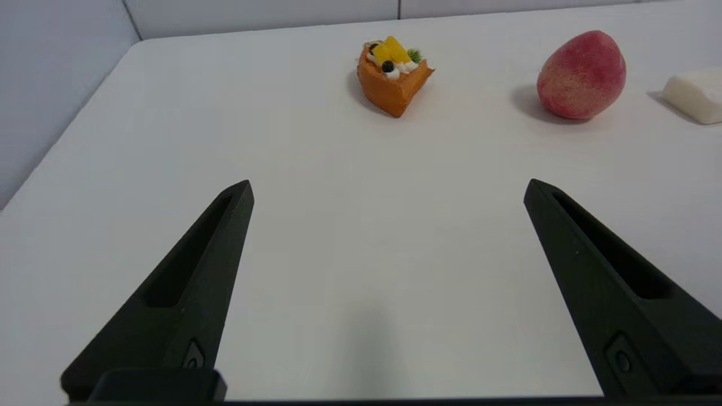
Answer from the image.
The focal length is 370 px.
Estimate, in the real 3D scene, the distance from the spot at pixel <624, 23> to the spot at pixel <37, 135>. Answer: The distance is about 0.755 metres.
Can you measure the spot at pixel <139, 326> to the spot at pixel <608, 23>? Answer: About 0.685 metres.
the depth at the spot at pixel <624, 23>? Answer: The spot at pixel <624, 23> sits about 0.534 metres away.
